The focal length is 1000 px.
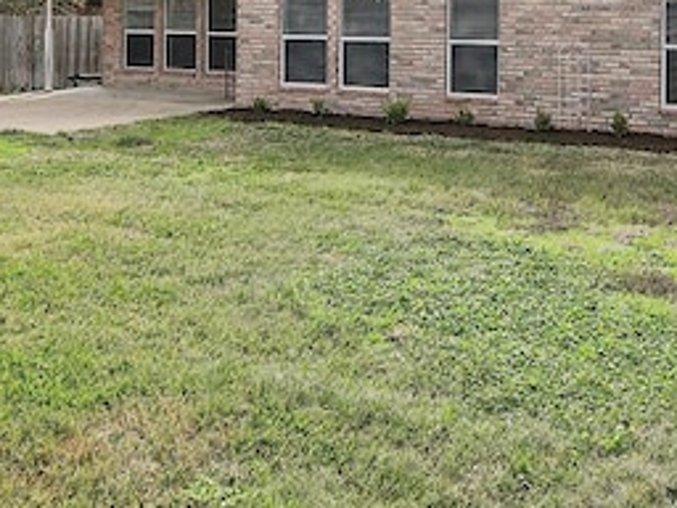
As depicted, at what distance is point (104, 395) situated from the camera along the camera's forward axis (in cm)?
415

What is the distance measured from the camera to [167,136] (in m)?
12.1

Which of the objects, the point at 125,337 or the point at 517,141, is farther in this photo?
the point at 517,141

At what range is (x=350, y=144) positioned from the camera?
11.4 metres

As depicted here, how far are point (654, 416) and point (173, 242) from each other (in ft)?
12.0

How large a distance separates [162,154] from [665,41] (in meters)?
5.89

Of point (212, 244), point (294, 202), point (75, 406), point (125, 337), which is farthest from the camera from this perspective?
point (294, 202)

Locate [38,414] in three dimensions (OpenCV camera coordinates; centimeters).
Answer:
(-114, 60, 397)

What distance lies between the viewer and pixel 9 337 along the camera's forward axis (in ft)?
15.9

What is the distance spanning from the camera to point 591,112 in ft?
39.0

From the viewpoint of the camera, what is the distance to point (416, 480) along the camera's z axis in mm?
3451

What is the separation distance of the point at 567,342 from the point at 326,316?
3.94ft

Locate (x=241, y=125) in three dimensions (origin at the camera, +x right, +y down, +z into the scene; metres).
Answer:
(-1.26, -1.70, 13.13)

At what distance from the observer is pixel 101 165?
991 centimetres

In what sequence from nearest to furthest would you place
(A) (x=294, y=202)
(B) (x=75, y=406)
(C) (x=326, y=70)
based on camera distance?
(B) (x=75, y=406)
(A) (x=294, y=202)
(C) (x=326, y=70)

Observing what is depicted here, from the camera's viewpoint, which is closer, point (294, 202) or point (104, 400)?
point (104, 400)

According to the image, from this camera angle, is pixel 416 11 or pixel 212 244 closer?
pixel 212 244

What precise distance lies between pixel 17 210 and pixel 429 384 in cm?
455

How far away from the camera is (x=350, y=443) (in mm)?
3720

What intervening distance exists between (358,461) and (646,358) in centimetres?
166

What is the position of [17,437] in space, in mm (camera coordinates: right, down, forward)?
(-1161, 655, 3789)

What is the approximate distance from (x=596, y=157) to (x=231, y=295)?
6.04 metres

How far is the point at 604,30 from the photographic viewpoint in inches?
457
